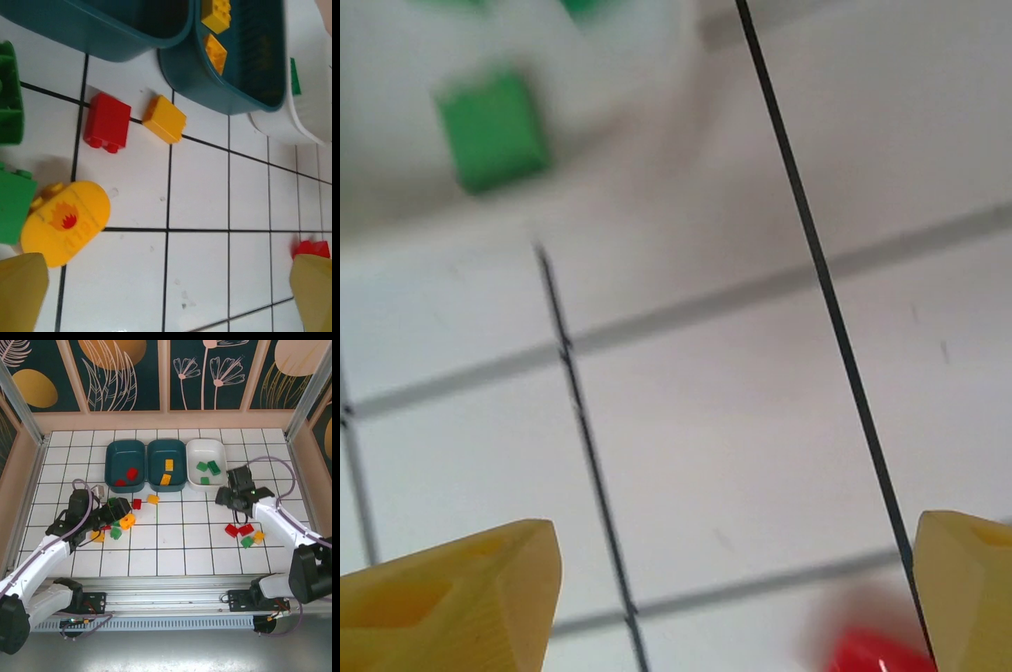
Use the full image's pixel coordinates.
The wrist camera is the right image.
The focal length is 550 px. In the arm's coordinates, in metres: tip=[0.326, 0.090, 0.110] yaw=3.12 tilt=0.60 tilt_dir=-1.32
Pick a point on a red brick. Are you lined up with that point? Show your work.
Red brick: pixel (877, 653)
Going straight down, the gripper lands at: (784, 472)
Error right in the picture ≈ 0.029 m
Error up in the picture ≈ -0.059 m
Picture right, in the arm's axes = (cos(yaw), sin(yaw)) = (cos(3.12), sin(3.12)) = (-1.000, 0.022)
Picture up, in the arm's axes = (-sin(yaw), cos(yaw)) = (-0.022, -1.000)
Move = error right × picture right + error up × picture up = 0.029 × (-1.000, 0.022) + (-0.059) × (-0.022, -1.000) = (-0.028, 0.060) m
New position = tip + move = (0.326, 0.090) + (-0.028, 0.060) = (0.298, 0.150) m
Length of the move = √((-0.028)² + 0.060²) = 0.066 m
Lined up (within 0.02 m)? 0.066 ≥ 0.02, so no
